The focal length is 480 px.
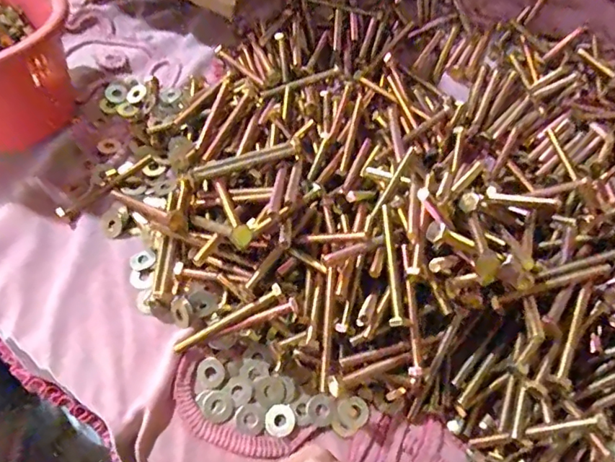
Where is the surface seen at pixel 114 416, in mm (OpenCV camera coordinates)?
(-160, 155, 401)

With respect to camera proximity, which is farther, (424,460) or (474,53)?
(474,53)

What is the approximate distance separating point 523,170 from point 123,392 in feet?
1.499

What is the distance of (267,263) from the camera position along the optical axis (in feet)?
1.357

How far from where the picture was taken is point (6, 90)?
49.2 cm

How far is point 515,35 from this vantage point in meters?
0.658

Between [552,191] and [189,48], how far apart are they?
18.13 inches

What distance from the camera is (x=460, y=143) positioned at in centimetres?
50.9

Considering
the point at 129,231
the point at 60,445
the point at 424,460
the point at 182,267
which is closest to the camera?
the point at 424,460

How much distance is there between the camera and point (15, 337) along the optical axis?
42.2cm

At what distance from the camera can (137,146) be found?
0.528m

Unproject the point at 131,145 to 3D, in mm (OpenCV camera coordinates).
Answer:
(-194, -94, 531)

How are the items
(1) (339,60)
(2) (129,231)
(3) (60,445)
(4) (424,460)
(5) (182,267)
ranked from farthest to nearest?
(3) (60,445)
(1) (339,60)
(2) (129,231)
(5) (182,267)
(4) (424,460)

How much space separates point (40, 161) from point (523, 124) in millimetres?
547

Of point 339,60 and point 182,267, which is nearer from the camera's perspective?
point 182,267

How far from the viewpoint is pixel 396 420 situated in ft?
1.327

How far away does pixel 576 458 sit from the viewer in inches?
15.40

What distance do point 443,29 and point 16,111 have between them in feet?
1.754

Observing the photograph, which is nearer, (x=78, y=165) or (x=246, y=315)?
(x=246, y=315)

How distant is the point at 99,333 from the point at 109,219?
11.3cm

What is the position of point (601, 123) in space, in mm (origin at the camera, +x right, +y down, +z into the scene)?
(340, -124, 558)

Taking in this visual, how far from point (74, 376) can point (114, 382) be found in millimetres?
34

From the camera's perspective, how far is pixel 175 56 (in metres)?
0.609
